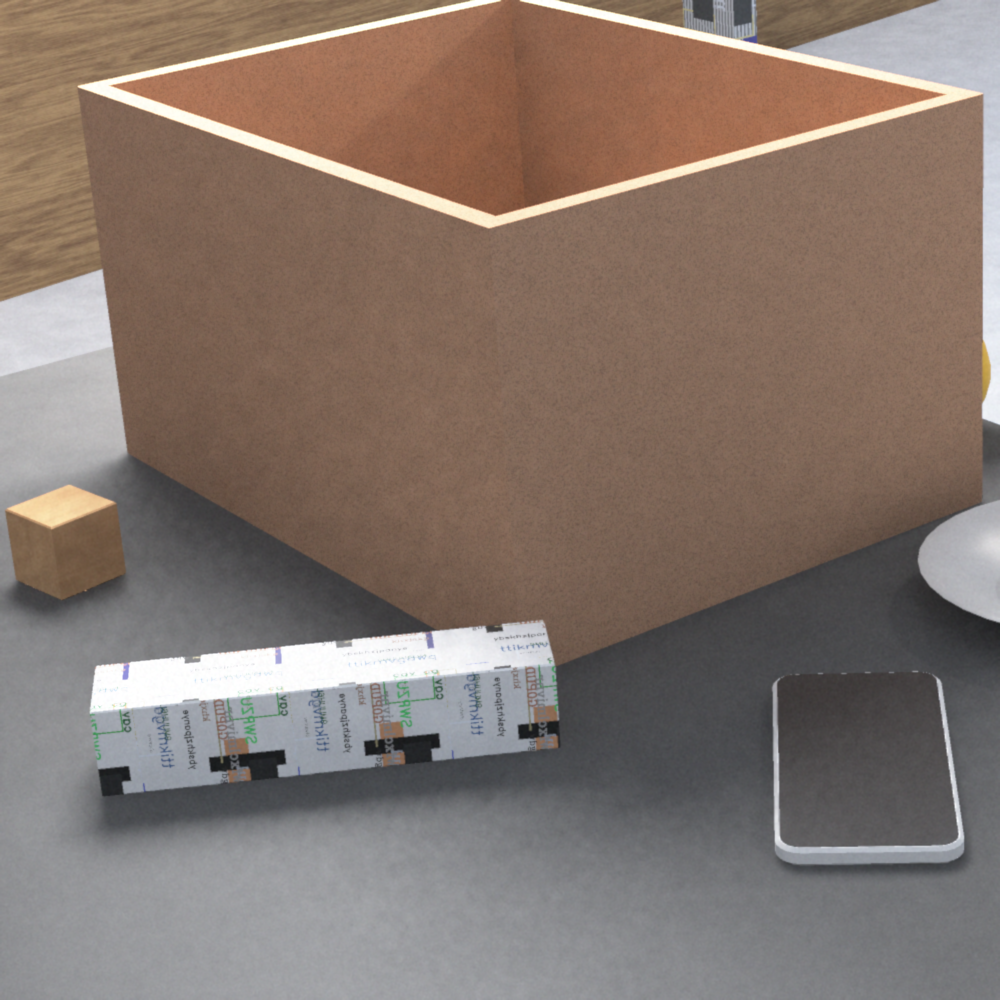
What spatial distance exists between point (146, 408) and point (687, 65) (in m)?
0.36

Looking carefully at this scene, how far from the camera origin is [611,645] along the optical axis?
121.8 centimetres

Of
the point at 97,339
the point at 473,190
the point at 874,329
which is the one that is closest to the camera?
the point at 874,329

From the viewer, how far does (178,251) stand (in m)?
1.37

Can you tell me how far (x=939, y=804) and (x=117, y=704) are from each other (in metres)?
0.35

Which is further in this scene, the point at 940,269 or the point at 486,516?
the point at 940,269

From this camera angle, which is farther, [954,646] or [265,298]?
[265,298]

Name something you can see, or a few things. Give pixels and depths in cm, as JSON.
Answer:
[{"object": "box", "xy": [324, 707], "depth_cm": 110.8}, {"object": "phone", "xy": [863, 770], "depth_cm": 107.3}]

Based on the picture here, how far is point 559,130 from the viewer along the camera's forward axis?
154.8 cm

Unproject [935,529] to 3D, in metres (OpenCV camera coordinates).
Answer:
(0.217, 0.015, 1.267)

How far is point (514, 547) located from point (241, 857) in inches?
7.95

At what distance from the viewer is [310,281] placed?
1254mm

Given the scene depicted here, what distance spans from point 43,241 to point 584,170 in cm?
267.7

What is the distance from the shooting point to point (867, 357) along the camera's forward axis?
126.5 centimetres

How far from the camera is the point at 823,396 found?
4.116ft

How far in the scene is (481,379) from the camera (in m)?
1.15

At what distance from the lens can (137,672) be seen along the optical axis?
3.713ft

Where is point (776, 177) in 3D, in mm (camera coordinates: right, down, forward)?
(130, -152, 1196)
